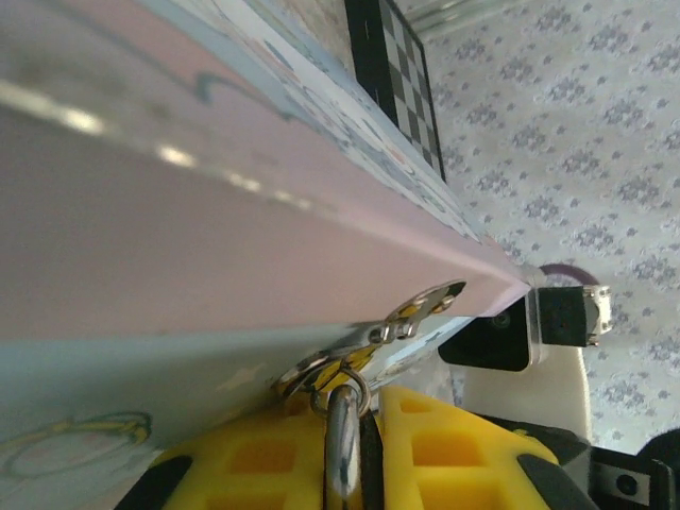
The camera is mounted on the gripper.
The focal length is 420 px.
**Question:** So how far away from us is pixel 663,199 in this picture?
A) 125 centimeters
B) 58 centimeters
**Answer:** B

**Question:** Distance from pixel 153,385 to the silvery shackle at 342,436? I need it in centimetres. Roughly is fine.
**Answer:** 3 centimeters

**Question:** Distance from pixel 457,164 to pixel 521,88?
A) 15 centimeters
B) 58 centimeters
C) 8 centimeters
D) 30 centimeters
**Answer:** A

**Question:** What is the depth value of the silvery shackle at 342,436?
A) 13 centimeters
B) 6 centimeters
**Answer:** B

**Question:** How far into the scene is pixel 465,281, counting from the camera?
A) 9 centimeters
B) 4 centimeters
**Answer:** A

**Question:** From the camera, how far is pixel 598,129?
A) 129 centimeters
B) 62 centimeters
**Answer:** B

**Question:** Camera-to-pixel 153,385 range?
A) 9 centimeters
B) 6 centimeters
**Answer:** B

**Question:** Relative to pixel 618,284, how far back does pixel 457,164 sit?
A) 11 centimeters
B) 6 centimeters
**Answer:** A

